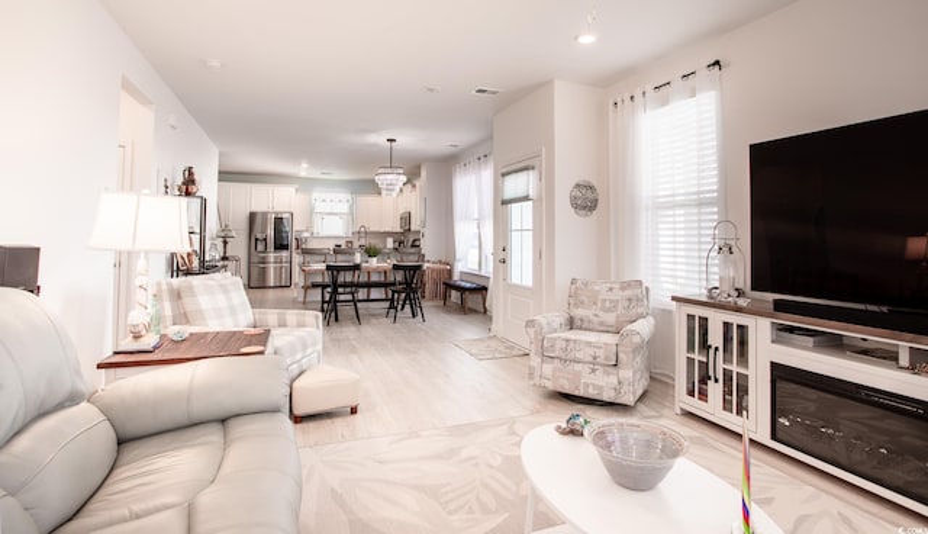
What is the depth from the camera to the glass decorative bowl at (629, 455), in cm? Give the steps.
Opposite edges: (589, 441), (684, 441)
Physical size across the line of sight ≈ 30.3 cm
Size in pixels = 684 - 589 = 95 px
Focal length ≈ 450 px
Depth = focal length × physical size / size in pixels = 450 × 30.3 / 95 = 143.5 cm
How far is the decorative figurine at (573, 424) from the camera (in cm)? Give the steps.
Opposite edges: (556, 424), (589, 424)
Physical size across the line of sight ≈ 12.7 cm
Size in pixels = 589 - 556 = 33 px
Depth = focal length × physical size / size in pixels = 450 × 12.7 / 33 = 173.2 cm
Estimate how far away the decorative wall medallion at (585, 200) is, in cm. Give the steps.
Opposite edges: (584, 179), (584, 216)
Physical size across the line of sight ≈ 36.4 cm
Size in pixels = 216 - 179 = 37 px
Depth = focal length × physical size / size in pixels = 450 × 36.4 / 37 = 442.7 cm
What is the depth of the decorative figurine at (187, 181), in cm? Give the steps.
Opposite edges: (189, 166), (189, 196)
Physical size across the line of sight ≈ 33.9 cm
Size in pixels = 196 - 166 = 30 px
Depth = focal length × physical size / size in pixels = 450 × 33.9 / 30 = 508.5 cm
